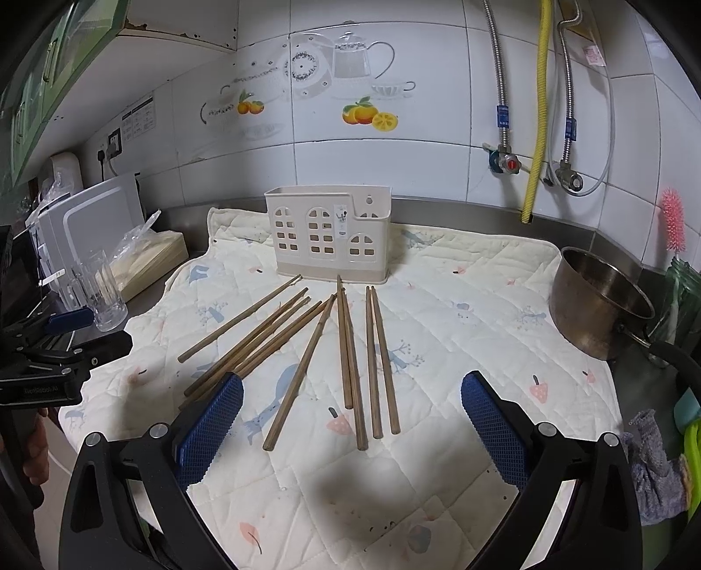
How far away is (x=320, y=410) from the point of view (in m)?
0.234

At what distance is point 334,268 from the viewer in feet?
1.385

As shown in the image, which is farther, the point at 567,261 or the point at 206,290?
the point at 206,290

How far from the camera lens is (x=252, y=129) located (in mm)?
450

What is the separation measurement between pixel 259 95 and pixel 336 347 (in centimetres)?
50.1

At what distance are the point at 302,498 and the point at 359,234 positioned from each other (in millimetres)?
333

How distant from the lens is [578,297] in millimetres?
251

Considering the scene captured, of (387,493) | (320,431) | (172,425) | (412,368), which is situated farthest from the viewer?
(412,368)

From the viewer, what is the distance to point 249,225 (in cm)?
51.1

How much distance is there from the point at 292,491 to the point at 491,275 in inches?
17.36

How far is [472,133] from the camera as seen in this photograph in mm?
377

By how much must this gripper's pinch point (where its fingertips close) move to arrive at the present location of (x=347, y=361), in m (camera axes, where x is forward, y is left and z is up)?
(0.154, 0.003, -0.031)

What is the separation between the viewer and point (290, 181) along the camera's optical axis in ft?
1.647

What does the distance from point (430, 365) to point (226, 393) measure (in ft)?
0.757

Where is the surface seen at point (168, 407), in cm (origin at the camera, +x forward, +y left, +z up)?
(22.4, 19.4, -11.7)

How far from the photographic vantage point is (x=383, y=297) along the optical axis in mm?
389

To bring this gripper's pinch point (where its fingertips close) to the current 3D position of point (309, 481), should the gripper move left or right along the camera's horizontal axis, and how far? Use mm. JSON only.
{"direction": "left", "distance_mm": 32}

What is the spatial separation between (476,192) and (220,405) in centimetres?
50.7

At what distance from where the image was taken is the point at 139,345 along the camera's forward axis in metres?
0.298

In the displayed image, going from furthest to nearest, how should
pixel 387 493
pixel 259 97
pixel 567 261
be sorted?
pixel 259 97, pixel 567 261, pixel 387 493

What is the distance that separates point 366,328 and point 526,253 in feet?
1.137

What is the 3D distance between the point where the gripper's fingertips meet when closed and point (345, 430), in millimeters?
116

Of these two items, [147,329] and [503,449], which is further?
[147,329]

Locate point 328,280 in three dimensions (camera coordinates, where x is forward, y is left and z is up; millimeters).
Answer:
(434, 34, 29)

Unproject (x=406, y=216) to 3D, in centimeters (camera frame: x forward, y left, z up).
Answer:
(46.7, -10.4, 14.9)

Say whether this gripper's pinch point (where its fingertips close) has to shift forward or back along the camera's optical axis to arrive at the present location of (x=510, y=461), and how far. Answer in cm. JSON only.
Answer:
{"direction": "back", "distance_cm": 6.7}

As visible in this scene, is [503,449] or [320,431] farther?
[320,431]
